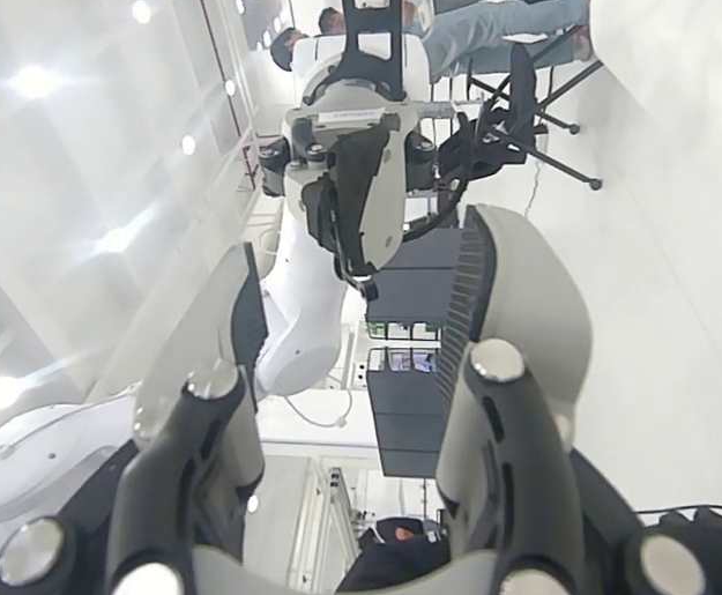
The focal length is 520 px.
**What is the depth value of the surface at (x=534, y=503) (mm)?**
Approximately 71 millimeters

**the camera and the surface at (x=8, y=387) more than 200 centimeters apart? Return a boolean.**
True

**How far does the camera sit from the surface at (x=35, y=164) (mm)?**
Approximately 4201 millimeters

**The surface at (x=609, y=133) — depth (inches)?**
Approximately 88.4 inches

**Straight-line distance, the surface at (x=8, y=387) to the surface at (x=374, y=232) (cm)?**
Approximately 516.4 centimeters

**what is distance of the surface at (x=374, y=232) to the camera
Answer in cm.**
Approximately 20.9 centimeters

